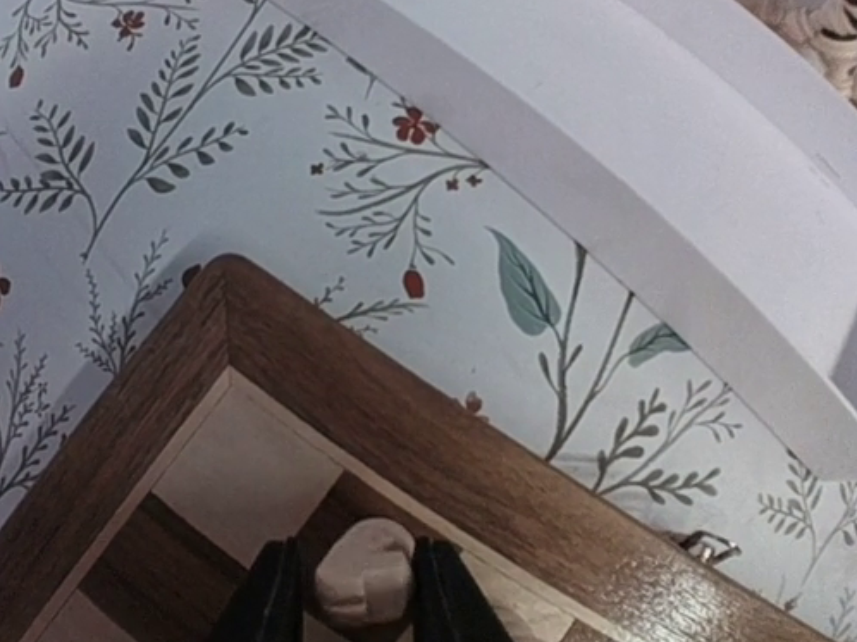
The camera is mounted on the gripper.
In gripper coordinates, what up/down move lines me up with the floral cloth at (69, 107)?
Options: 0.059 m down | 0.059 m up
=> 0.059 m up
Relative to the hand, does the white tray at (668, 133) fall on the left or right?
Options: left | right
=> right
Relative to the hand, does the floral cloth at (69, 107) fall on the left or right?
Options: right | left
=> left
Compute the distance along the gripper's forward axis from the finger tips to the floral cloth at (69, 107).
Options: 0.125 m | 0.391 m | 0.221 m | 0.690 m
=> 0.125 m
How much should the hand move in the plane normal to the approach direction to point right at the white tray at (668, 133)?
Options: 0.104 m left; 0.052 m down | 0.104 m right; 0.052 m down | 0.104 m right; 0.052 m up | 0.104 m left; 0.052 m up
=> 0.104 m right; 0.052 m up
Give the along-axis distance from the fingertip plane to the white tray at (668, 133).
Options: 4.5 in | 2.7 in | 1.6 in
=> 4.5 in
